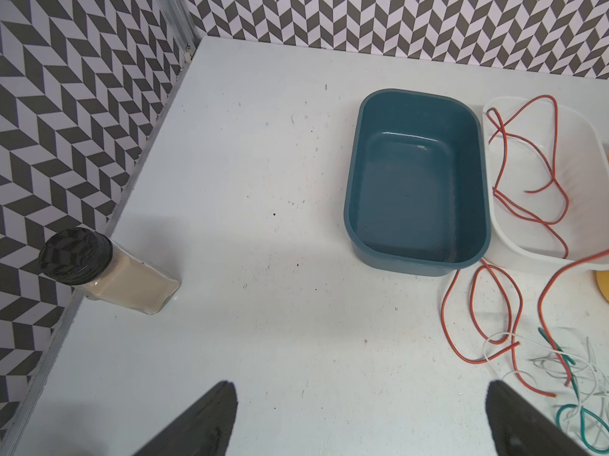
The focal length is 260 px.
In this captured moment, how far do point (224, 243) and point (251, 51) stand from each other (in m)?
0.407

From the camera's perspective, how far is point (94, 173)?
42.8 cm

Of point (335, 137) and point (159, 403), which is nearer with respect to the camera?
point (159, 403)

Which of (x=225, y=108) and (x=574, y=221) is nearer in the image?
(x=574, y=221)

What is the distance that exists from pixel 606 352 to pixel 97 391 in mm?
584

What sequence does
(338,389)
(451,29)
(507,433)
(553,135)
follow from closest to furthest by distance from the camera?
(507,433) < (338,389) < (553,135) < (451,29)

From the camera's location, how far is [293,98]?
49.2 centimetres

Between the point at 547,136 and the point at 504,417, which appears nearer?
the point at 504,417

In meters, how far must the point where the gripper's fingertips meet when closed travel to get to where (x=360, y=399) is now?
0.212

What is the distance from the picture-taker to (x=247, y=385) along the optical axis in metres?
0.281

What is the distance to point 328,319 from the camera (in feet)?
0.992

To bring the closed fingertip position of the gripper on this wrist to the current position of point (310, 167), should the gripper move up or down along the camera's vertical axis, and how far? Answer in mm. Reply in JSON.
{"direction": "up", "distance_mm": 144}

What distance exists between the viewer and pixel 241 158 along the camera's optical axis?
0.430 meters

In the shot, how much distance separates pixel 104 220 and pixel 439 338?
50.2cm

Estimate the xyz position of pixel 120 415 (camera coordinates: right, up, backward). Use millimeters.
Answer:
(-183, -178, -283)

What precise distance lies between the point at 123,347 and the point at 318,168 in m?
0.323

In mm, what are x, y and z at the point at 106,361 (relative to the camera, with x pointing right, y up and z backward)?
(-211, -137, -309)

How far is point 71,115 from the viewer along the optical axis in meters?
0.399

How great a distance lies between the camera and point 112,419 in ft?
0.931

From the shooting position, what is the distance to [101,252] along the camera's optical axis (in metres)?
0.255

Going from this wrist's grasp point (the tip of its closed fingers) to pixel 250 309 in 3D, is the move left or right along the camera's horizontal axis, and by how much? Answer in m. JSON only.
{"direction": "left", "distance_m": 0.077}

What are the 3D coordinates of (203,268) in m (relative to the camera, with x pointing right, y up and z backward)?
(-0.126, -0.050, -0.351)

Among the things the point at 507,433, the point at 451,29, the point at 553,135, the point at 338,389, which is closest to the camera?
the point at 507,433

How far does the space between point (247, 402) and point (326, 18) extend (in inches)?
24.25

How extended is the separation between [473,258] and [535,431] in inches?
9.64

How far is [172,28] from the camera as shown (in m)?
0.563

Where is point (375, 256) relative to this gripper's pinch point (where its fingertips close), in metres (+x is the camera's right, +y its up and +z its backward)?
(0.066, 0.025, -0.188)
